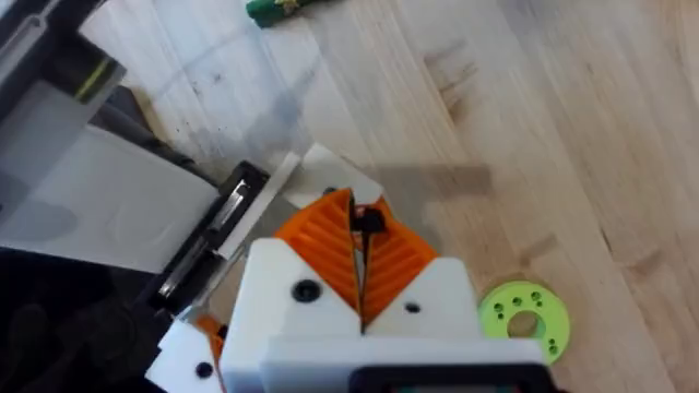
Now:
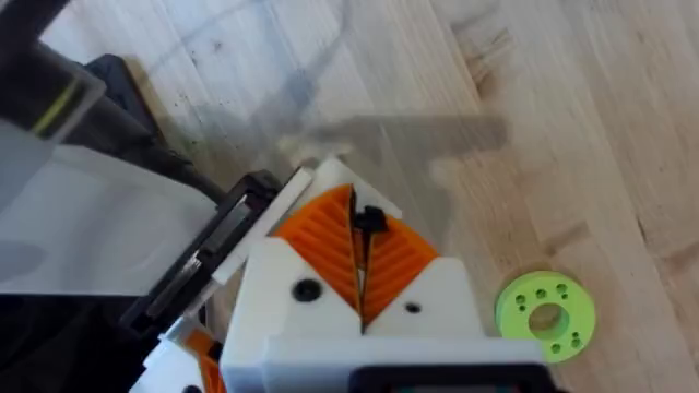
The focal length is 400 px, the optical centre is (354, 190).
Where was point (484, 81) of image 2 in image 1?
[455, 106]
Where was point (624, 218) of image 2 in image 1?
[589, 229]
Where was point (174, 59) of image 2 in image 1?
[176, 87]
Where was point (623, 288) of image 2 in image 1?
[594, 296]
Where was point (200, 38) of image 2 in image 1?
[200, 69]
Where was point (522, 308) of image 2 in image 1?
[501, 316]
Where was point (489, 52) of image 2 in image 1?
[459, 82]
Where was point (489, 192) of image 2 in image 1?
[465, 207]
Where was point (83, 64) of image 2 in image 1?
hidden
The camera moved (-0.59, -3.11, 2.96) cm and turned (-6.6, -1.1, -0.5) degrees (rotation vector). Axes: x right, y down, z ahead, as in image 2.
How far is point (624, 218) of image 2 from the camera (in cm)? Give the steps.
Match in image 1: (589, 229)
Lens distortion: small
With the camera's turn undone = (589, 229) rotated by (6.6, 1.1, 0.5) degrees = (598, 185)
Disparity in y = 185 - 218 = -33 px
Pixels from centre = 185 - 190 = -5 px
Depth = (focal length * move down - pixels from centre * move ahead) / disparity = (400 * (-3.11) - (-5) * 2.96) / (-33) = (-1244 - (-14.8)) / (-33) = -1229.2 / (-33) = 37.2 cm
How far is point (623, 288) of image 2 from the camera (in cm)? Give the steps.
Match in image 1: (594, 296)
Lens distortion: small
With the camera's turn undone = (594, 296) rotated by (6.6, 1.1, 0.5) degrees = (598, 251)
Disparity in y = 251 - 288 = -37 px
Pixels from centre = 251 - 190 = 61 px
Depth = (focal length * move down - pixels from centre * move ahead) / disparity = (400 * (-3.11) - 61 * 2.96) / (-37) = (-1244 - 180.56) / (-37) = -1424.56 / (-37) = 38.5 cm
